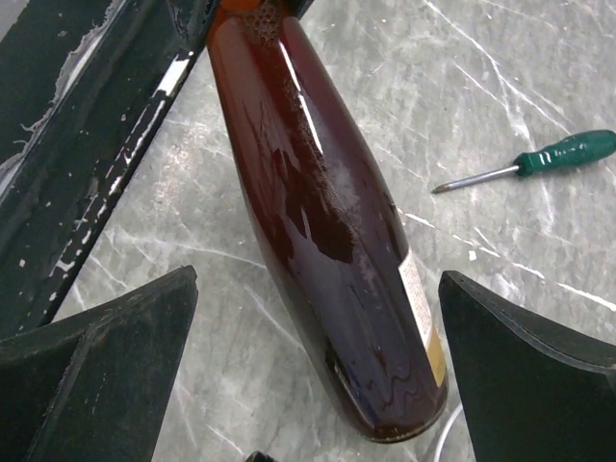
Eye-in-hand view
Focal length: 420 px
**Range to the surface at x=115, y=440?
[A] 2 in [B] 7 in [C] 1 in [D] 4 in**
D

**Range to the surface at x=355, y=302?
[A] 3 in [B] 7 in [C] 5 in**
B

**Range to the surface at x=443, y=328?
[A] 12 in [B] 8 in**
A

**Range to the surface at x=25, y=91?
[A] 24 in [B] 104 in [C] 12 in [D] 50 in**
C

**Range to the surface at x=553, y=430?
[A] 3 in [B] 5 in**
A

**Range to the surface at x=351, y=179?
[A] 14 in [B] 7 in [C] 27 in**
B

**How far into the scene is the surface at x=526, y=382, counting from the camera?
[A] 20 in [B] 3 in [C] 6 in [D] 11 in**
B

